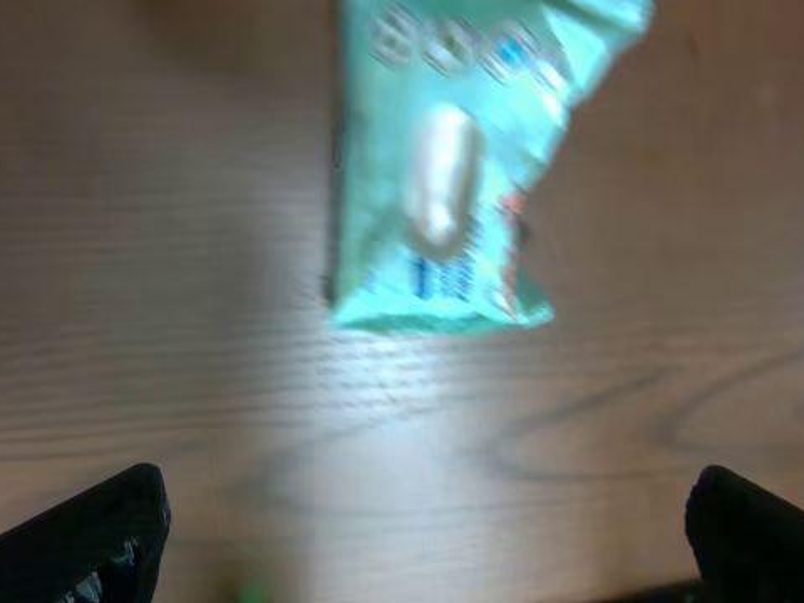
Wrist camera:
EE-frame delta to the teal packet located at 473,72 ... right by 1 centimetre; up by 6 centimetres; forward by 8 centimetres
